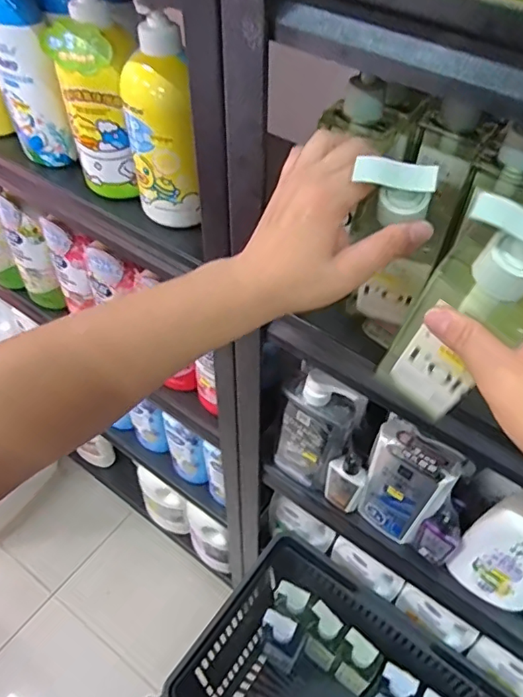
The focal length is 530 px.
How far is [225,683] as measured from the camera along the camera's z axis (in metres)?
0.994

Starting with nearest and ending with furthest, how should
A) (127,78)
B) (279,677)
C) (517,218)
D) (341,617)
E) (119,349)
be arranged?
(517,218) → (119,349) → (127,78) → (341,617) → (279,677)

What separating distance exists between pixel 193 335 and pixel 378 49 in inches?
8.62

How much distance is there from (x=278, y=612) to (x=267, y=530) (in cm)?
16.2

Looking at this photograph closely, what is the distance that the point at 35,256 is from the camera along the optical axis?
0.935 m

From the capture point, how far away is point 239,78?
1.274ft

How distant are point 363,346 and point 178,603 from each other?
1.474 metres

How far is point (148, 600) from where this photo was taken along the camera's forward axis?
167.7cm

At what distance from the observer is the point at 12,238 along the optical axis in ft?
2.990

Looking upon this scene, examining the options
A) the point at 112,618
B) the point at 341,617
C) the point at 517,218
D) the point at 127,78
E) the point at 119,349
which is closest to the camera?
the point at 517,218

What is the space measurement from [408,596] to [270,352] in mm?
500

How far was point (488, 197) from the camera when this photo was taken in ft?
0.902

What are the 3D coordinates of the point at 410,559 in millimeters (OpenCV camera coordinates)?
(208, 293, 727)

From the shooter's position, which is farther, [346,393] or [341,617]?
[341,617]

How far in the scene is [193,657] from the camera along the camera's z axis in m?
0.848

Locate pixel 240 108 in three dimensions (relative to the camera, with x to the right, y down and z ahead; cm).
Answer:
(-1.6, -18.6, 40.5)

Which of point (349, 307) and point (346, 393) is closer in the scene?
point (349, 307)

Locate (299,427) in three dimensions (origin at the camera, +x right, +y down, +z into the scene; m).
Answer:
(0.052, 0.104, 0.702)

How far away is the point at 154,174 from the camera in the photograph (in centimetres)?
57.4

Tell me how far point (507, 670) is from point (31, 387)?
0.864m

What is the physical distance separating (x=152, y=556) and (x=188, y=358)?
1.472 metres

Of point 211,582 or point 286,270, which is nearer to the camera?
point 286,270

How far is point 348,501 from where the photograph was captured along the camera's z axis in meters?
0.729
